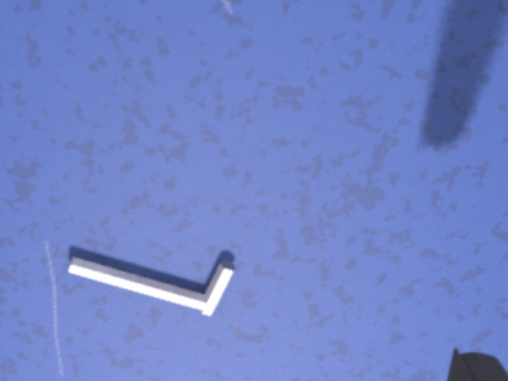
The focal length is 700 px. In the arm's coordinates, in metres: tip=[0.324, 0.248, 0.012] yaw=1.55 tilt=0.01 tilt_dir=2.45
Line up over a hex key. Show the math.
Hex key: pixel (156, 286)
Going straight down, the gripper lands at: (174, 252)
Offset right in the picture: about -0.004 m
Offset up in the picture: about -0.007 m
Picture right, in the arm's axes = (cos(yaw), sin(yaw)) = (cos(1.55), sin(1.55)) = (0.021, 1.000)
Picture up, in the arm's axes = (-sin(yaw), cos(yaw)) = (-1.000, 0.021)
Move = offset right * picture right + offset up * picture up = -0.004 * (0.021, 1.000) + (-0.007) * (-1.000, 0.021) = (0.007, -0.004) m
Goal = tip + move = (0.324, 0.248) + (0.007, -0.004) = (0.331, 0.244) m
Length of the move = sqrt(0.007^2 + (-0.004)^2) = 0.008 m
Lined up before the move (within 0.02 m)? 0.008 < 0.02, so yes
